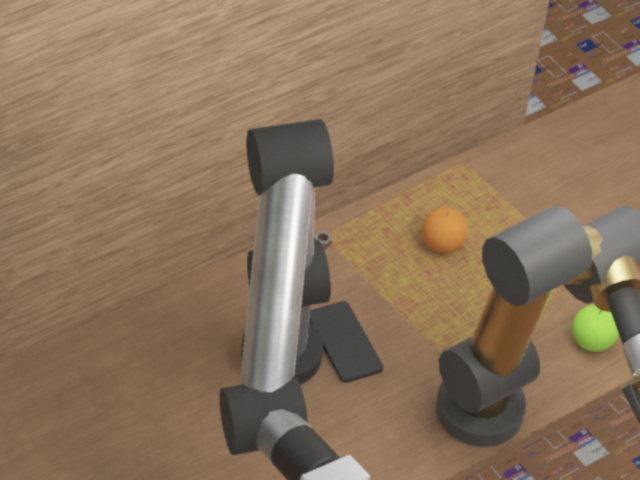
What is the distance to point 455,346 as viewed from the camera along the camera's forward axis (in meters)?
2.90

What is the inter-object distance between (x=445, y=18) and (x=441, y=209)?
0.50 m

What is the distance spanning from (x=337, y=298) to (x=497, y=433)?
357 mm

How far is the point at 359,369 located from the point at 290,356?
328 mm

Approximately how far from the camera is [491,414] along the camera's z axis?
2948 millimetres

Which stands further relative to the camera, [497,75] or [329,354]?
[497,75]

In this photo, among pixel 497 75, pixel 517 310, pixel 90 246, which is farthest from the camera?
pixel 497 75

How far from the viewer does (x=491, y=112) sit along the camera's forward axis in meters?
3.85

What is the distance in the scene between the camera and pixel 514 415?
296.1 centimetres

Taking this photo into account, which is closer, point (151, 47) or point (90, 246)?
point (151, 47)

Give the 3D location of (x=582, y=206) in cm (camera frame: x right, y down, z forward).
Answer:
(42.9, -5.5, 330.1)

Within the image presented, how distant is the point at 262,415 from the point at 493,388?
0.37 metres

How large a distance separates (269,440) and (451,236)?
627mm

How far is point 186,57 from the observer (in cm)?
321.3

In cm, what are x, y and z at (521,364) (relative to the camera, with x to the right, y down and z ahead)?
(28.8, 17.8, 289.0)

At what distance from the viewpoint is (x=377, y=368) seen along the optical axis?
3036 mm

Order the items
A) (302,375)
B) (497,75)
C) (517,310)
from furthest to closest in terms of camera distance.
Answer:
(497,75) → (302,375) → (517,310)

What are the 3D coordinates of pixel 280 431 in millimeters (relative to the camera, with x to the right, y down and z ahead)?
(-52, 253, 2664)

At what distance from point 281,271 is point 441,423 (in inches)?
16.20

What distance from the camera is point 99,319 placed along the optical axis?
10.081ft

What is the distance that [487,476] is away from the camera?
387.9 centimetres

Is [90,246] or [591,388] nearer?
[591,388]

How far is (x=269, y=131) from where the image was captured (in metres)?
2.75
